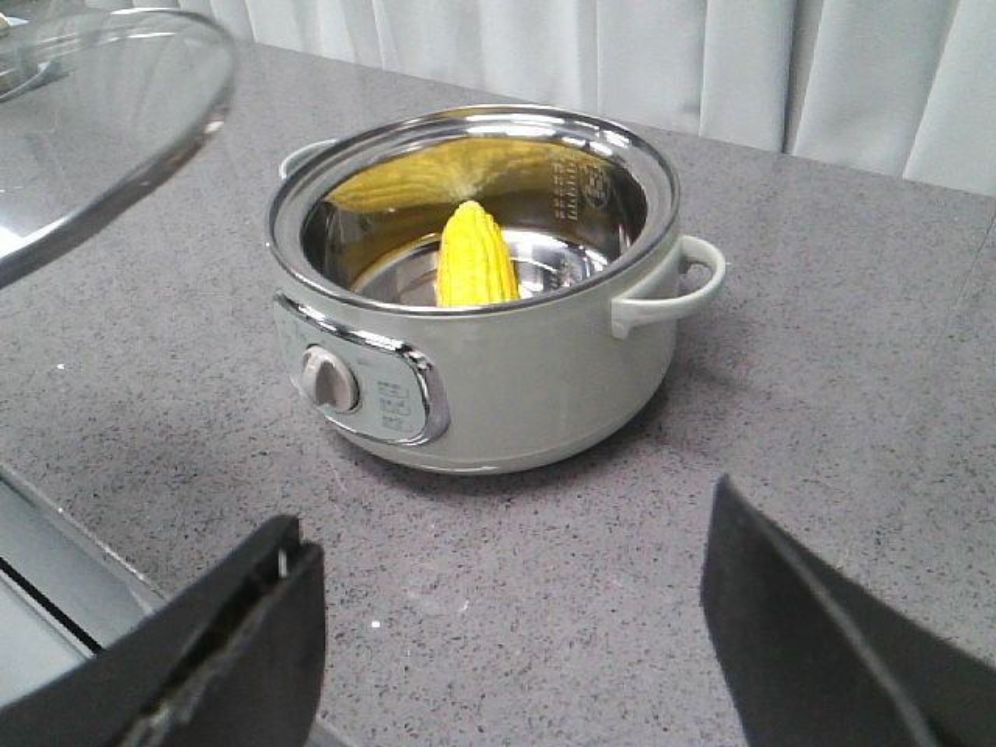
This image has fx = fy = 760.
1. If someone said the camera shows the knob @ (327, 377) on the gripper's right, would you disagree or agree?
disagree
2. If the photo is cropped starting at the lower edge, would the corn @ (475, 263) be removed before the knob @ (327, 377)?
no
